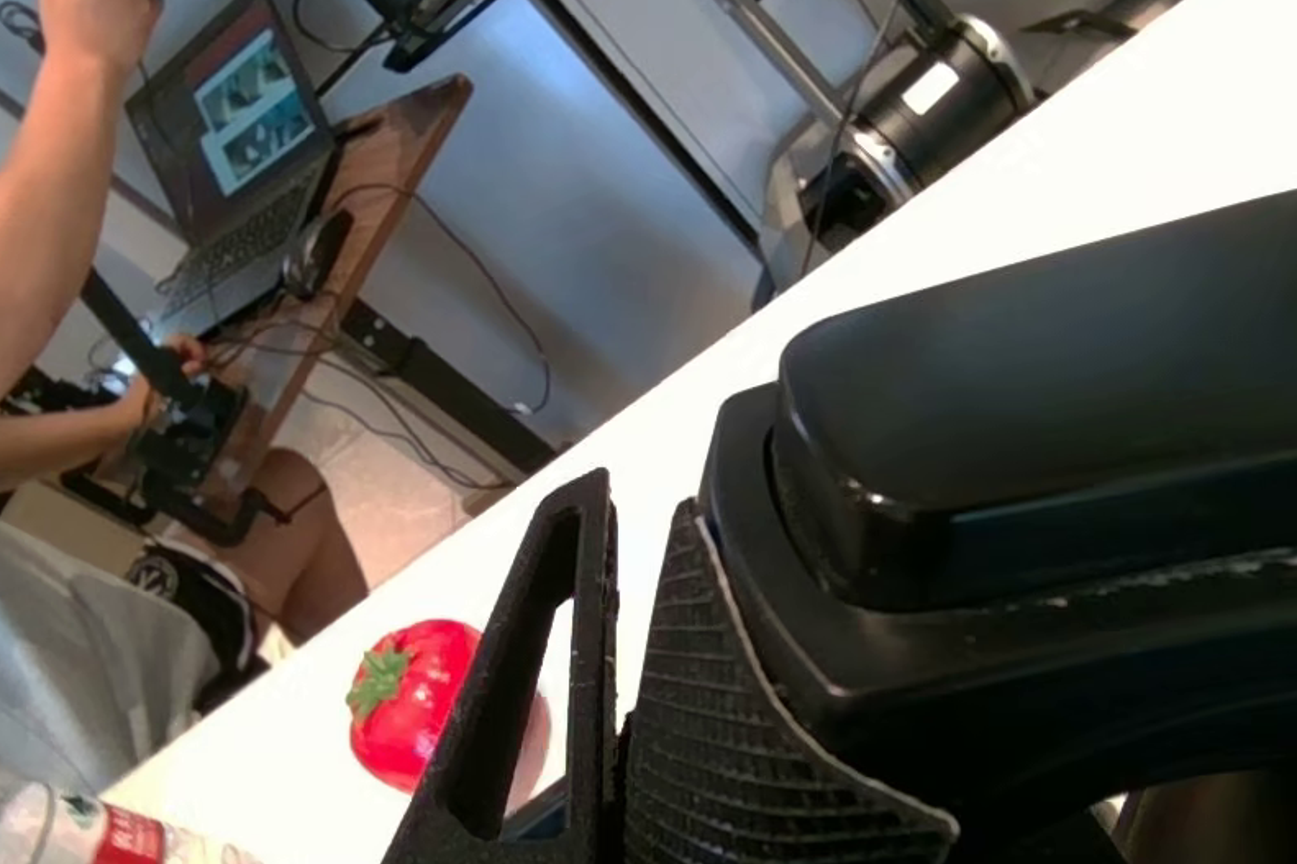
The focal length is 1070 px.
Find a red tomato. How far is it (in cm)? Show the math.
Pixel: (414, 669)
Endpoints: (370, 771), (433, 620)
Apparent size = sqrt((433 - 370)^2 + (771 - 620)^2) = 164 px
Physical size ≈ 6.9 cm
Depth = focal length * physical size / apparent size = 1070 * 6.9 / 164 = 45.0 cm
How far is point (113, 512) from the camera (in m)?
1.319
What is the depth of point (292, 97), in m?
1.275
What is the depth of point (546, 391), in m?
1.923
